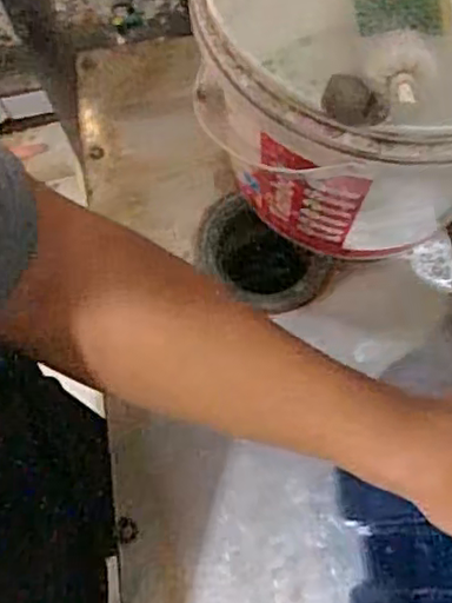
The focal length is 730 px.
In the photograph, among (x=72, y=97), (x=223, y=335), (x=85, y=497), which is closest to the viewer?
(x=223, y=335)

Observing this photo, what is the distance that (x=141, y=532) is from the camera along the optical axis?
2.259 feet

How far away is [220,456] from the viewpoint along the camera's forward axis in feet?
2.26

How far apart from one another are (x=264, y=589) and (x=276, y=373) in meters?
0.32

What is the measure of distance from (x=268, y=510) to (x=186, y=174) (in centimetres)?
33.1

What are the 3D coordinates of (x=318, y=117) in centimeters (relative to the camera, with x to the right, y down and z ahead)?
(6.0, -11.9, 45.6)

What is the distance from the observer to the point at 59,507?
63.3cm

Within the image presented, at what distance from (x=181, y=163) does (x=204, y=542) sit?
361 millimetres

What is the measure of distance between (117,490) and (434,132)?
0.43 metres

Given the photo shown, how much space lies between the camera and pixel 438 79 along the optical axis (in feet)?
2.45

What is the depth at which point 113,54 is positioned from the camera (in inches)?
32.04

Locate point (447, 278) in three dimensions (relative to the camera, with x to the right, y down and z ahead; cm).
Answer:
(22.2, -2.6, 73.4)

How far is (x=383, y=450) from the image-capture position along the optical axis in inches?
16.83

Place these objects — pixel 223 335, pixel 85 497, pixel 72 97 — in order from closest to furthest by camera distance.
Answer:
pixel 223 335 → pixel 85 497 → pixel 72 97

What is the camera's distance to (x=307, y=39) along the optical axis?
0.76 meters

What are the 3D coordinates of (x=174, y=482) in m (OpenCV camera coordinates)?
(-0.045, 0.155, 0.692)

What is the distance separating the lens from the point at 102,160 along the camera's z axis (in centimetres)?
78.3

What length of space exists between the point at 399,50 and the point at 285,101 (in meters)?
0.32

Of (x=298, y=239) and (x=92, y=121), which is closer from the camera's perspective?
(x=298, y=239)

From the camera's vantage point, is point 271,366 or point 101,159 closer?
point 271,366

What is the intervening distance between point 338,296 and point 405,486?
0.34 meters

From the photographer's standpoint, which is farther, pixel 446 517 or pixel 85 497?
pixel 85 497

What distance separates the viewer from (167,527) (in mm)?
691
